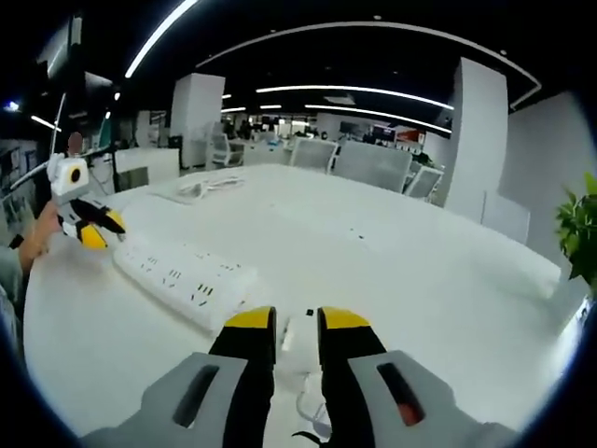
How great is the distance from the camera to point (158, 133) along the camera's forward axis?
389.3 cm

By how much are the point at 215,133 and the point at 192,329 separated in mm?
3875

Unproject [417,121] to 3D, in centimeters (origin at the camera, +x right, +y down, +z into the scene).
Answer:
(285.6, -242.9, 360.5)

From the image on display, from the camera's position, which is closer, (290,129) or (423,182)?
(423,182)

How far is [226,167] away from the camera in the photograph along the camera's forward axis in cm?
308.0

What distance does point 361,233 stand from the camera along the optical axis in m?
0.38

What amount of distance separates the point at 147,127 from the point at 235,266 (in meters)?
5.79

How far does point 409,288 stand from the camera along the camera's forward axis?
240 mm

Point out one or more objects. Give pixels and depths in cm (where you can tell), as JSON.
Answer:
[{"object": "charger", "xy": [287, 332], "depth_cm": 17.1}, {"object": "desk", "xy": [392, 271], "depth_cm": 27.7}, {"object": "power strip", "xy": [183, 273], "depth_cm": 18.1}, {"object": "loose white cable", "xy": [210, 184]}]

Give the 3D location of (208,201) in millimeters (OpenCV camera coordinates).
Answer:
(-224, -57, 459)

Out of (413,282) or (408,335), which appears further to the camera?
(413,282)

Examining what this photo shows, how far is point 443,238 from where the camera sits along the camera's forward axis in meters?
0.41

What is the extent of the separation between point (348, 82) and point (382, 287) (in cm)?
477.0

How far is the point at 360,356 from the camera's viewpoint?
0.06m

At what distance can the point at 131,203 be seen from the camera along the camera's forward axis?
15.60 inches

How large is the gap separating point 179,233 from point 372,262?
1.088ft

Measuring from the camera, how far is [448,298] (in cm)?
21.7

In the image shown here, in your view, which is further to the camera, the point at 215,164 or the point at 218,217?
the point at 215,164
